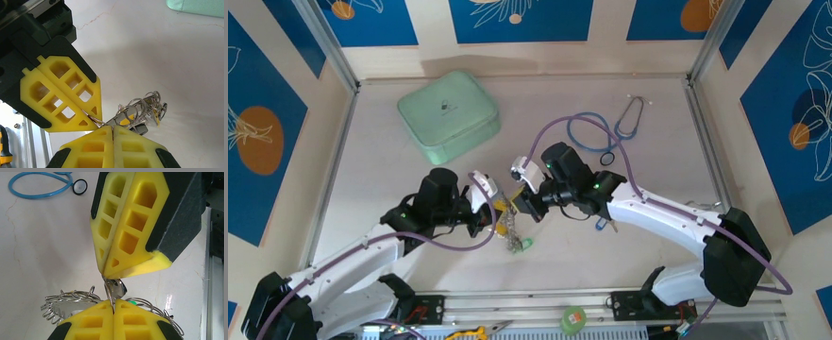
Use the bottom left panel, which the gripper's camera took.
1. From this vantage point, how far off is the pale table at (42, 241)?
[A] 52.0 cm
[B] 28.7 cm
B
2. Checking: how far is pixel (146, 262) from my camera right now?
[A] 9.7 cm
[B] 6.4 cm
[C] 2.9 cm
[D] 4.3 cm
B
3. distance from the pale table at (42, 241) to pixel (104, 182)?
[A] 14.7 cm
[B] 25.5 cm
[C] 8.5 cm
B
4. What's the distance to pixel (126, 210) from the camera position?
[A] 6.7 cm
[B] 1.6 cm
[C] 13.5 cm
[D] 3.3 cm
A
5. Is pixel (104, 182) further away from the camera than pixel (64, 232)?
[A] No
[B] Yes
A
